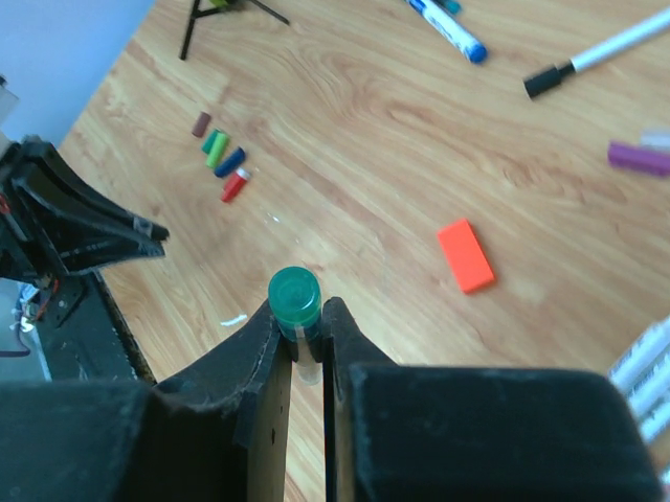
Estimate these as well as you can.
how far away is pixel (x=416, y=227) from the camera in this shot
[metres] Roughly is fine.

About 0.36 metres from the camera.

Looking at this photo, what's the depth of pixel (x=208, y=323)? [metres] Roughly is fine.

Maybe 0.45 metres.

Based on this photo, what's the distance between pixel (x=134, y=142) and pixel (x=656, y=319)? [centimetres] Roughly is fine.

Close to 63 centimetres.

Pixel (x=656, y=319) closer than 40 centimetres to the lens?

yes

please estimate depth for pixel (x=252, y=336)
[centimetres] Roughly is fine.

Depth: 10 centimetres.

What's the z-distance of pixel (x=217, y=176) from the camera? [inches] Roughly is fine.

20 inches or so.

